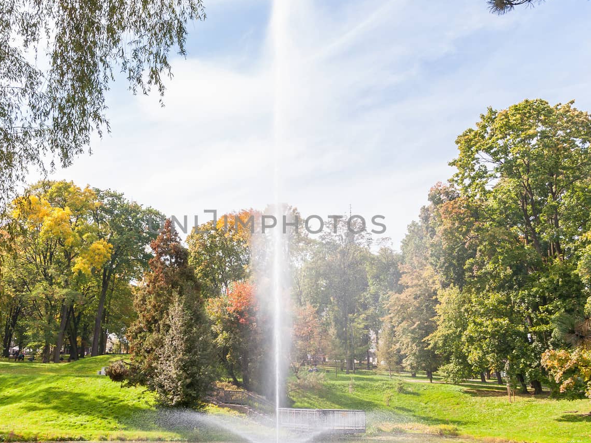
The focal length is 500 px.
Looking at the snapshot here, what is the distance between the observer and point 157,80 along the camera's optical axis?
9357 mm

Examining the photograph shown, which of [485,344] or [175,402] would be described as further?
[485,344]

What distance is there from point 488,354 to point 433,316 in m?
13.3

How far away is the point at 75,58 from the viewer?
8.76m

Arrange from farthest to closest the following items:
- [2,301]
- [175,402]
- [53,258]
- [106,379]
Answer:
1. [53,258]
2. [106,379]
3. [175,402]
4. [2,301]

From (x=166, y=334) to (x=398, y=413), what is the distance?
17.7 m

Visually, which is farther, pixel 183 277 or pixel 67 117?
pixel 183 277

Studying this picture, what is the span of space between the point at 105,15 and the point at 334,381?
38.7m

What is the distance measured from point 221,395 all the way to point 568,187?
24.2 meters

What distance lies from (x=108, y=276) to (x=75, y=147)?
40.3 m

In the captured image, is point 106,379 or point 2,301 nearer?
point 2,301

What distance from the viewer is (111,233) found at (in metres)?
47.1

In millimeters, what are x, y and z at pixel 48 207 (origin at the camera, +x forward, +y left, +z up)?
(39517, 20178, 1167)

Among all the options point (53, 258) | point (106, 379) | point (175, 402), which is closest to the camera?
point (175, 402)

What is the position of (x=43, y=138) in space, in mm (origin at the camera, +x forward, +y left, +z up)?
(8911, 4647, 1526)

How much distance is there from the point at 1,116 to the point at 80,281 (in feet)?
127

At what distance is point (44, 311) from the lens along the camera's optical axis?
43.0m

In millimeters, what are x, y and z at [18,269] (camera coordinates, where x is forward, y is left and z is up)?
(37608, 21607, -3791)

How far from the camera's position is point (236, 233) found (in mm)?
44595

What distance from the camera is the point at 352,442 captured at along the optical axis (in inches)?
893

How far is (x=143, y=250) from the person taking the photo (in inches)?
1957

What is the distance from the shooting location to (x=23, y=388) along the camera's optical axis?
2820 centimetres

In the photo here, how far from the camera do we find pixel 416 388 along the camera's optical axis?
4111 centimetres
